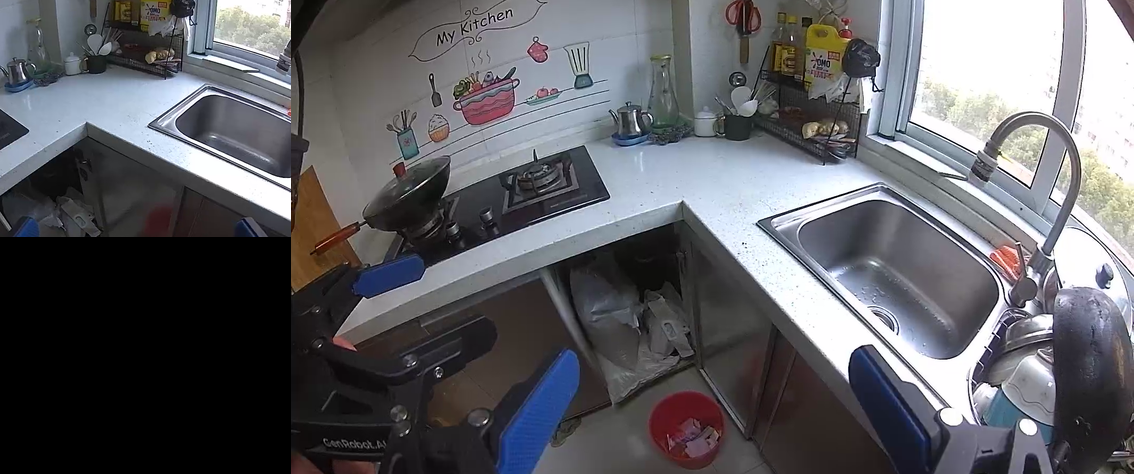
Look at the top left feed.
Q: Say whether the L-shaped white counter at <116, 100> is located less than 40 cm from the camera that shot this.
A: nope
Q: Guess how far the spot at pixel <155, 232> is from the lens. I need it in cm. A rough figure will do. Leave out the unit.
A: 72
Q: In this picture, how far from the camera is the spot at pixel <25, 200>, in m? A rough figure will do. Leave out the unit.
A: 0.70
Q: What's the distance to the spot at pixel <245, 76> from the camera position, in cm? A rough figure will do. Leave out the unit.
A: 86
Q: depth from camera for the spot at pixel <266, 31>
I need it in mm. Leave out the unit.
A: 851
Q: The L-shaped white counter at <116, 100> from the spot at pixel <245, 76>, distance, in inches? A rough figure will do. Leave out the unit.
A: 20
